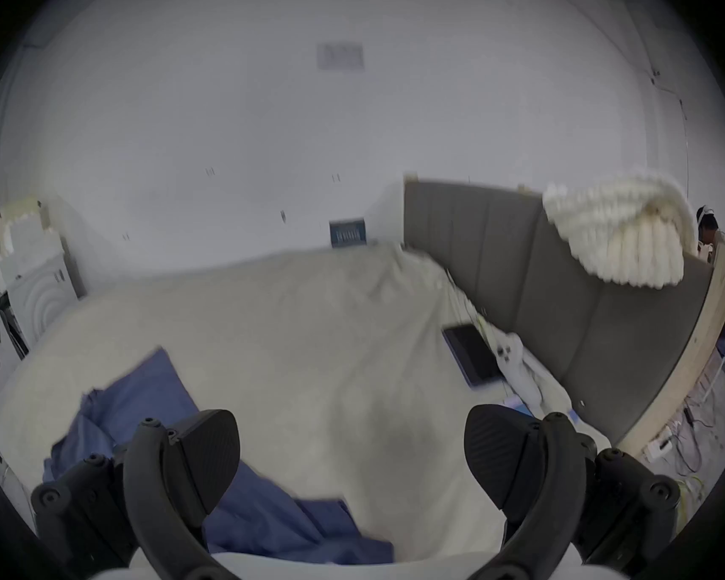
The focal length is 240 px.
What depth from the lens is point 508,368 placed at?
0.357 m

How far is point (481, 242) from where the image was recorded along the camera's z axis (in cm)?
53.4

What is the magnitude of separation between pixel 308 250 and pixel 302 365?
0.828 m

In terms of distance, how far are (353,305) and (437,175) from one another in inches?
35.99

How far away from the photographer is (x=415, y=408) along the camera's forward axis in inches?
14.15

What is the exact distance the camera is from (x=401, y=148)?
1054mm

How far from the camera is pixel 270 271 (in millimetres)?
931

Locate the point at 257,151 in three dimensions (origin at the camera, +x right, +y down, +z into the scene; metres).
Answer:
(-0.484, -0.649, 0.932)

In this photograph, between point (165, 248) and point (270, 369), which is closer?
point (270, 369)

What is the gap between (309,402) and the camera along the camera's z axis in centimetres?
37.8

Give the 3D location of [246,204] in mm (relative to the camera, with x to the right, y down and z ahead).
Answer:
(-553, -413, 1030)

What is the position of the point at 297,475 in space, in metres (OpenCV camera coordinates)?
(-0.090, 0.258, 0.263)

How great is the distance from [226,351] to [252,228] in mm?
777

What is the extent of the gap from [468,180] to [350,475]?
4.584ft

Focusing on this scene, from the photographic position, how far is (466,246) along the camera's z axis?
0.607m

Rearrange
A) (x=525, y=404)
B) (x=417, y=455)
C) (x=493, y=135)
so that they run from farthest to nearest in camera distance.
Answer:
(x=493, y=135), (x=525, y=404), (x=417, y=455)

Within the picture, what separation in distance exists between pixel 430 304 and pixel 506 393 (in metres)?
0.311

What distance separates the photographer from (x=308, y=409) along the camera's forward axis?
36.4 cm

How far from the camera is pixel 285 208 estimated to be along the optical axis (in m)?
1.081

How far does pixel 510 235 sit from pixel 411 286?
0.343m

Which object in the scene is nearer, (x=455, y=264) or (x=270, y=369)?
(x=270, y=369)

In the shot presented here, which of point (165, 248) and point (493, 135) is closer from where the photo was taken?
point (165, 248)

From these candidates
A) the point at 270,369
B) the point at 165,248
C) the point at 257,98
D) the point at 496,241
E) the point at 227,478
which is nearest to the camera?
the point at 227,478
